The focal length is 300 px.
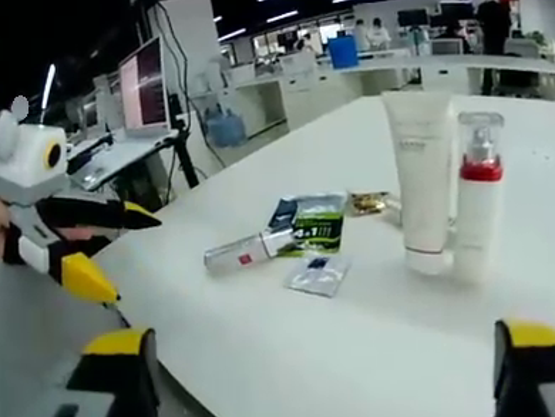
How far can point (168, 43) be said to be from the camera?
3944mm

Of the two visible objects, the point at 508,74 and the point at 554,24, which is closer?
the point at 508,74

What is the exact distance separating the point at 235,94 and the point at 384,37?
332.1 cm

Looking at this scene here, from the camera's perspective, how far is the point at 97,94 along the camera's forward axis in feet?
4.217

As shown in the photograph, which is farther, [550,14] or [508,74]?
[550,14]

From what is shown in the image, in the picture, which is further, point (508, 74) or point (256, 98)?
point (256, 98)

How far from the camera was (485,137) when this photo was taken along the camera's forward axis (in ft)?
0.595

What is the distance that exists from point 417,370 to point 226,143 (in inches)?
150.04

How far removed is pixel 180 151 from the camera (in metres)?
0.847

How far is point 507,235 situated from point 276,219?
326 millimetres

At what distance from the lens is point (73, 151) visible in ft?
4.186

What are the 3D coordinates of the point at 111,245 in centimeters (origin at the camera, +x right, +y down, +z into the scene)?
(-34.5, 7.8, 54.6)

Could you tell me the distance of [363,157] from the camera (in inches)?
23.32

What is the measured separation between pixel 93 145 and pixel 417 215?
1.465 m

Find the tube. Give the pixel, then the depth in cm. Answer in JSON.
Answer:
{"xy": [417, 178], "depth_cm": 23.3}

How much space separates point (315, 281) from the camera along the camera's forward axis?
32.2 centimetres

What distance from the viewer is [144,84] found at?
0.685m

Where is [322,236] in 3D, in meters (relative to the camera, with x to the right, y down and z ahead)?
(0.058, 0.038, 0.389)
